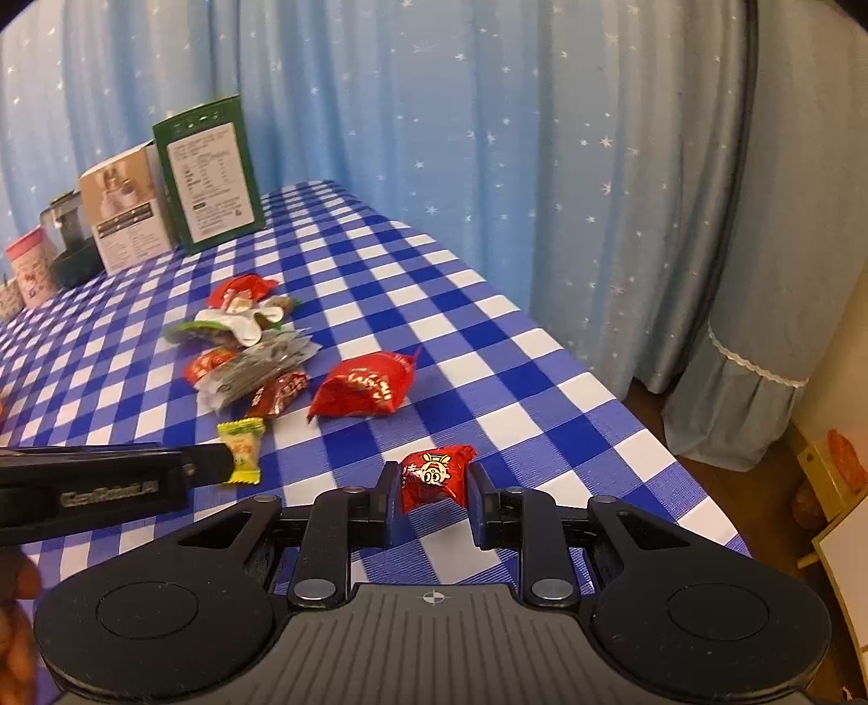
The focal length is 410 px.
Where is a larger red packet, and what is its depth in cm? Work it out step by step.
Location: (364, 388)
Edges: (359, 356), (362, 416)
Size in the image = √((362 − 359)² + (416 − 356)²) = 60 px
Actual size ≈ 3.4 cm
Distance from the camera = focal length × actual size / size in the image = 410 × 3.4 / 60 = 23.2 cm
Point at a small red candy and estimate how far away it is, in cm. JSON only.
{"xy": [434, 478], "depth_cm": 13.3}
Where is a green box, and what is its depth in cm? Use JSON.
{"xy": [209, 174], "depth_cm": 43.1}
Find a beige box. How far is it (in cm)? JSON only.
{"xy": [128, 212], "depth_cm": 45.7}
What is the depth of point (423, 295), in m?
0.34
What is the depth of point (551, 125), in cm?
75.2
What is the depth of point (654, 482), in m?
0.18
